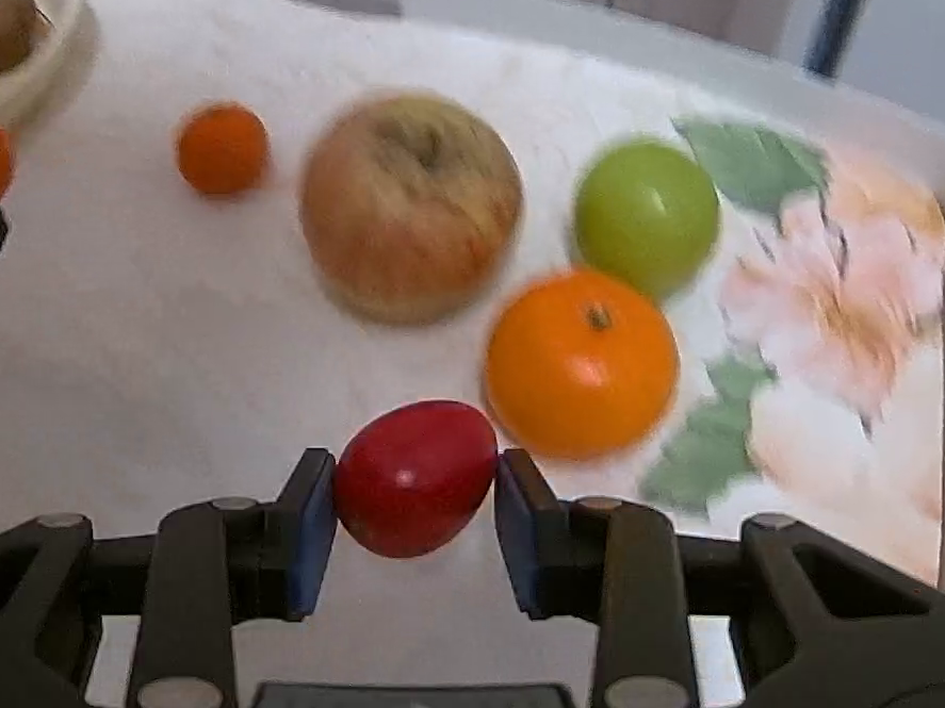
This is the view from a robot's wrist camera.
the large pale russet apple seen at x=409, y=191 camera range: 223mm
required jaw opening for the large pale russet apple seen at x=409, y=191: 66mm
